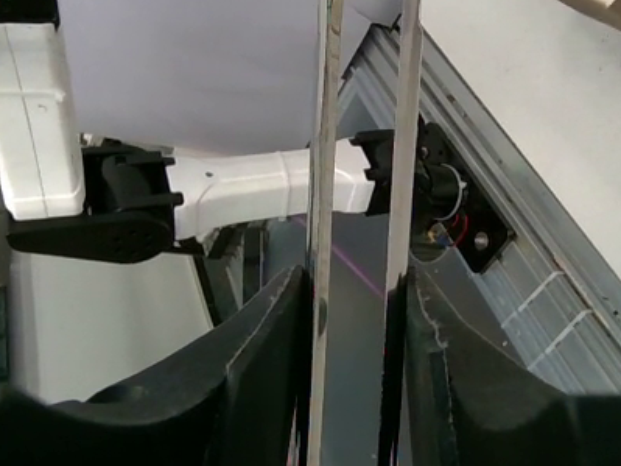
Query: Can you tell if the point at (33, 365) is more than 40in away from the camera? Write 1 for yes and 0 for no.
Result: 1
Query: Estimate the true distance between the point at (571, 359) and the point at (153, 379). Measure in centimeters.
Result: 57
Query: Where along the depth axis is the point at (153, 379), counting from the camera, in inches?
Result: 3
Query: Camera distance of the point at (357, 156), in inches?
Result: 24
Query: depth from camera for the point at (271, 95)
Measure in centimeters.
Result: 91
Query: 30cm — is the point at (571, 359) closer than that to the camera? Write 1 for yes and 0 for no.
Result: 0
